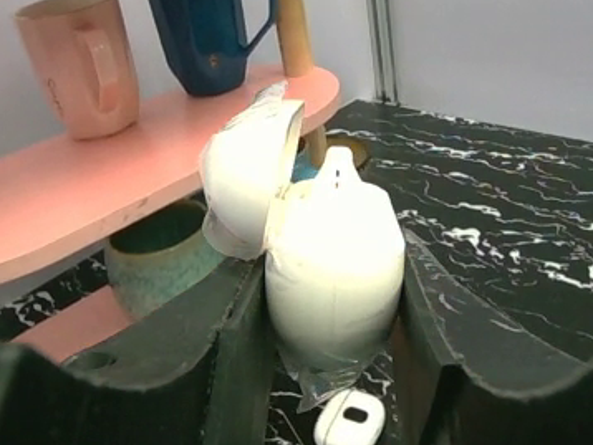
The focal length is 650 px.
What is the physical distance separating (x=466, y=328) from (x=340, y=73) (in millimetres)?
963

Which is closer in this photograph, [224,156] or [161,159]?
[224,156]

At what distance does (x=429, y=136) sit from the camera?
0.89 m

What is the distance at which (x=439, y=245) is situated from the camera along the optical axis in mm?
678

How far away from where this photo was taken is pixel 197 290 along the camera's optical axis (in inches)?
4.14

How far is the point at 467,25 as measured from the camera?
924 millimetres

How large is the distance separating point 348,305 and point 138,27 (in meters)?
0.71

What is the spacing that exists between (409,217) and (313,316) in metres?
0.64

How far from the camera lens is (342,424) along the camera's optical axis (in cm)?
47.9

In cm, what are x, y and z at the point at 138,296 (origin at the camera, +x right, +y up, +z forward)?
(-13.2, -6.2, 56.1)

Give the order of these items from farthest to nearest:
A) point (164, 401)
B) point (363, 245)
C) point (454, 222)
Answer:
1. point (454, 222)
2. point (363, 245)
3. point (164, 401)

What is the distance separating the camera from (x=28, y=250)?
41.8 centimetres

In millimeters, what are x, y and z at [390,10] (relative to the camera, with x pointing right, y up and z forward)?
(150, 341, 1005)

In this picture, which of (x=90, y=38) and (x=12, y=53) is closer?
(x=90, y=38)

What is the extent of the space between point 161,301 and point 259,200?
0.47m

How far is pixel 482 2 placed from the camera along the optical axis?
2.915 feet

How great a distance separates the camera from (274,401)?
100mm

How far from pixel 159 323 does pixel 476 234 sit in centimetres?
62.9

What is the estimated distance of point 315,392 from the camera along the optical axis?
129 mm

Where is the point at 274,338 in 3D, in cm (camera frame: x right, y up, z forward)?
(-0.3, -1.7, 9.7)

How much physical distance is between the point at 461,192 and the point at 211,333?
70.2 cm

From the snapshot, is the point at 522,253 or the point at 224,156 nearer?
the point at 224,156

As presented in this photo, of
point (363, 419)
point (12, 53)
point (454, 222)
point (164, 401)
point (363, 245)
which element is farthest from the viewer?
point (454, 222)
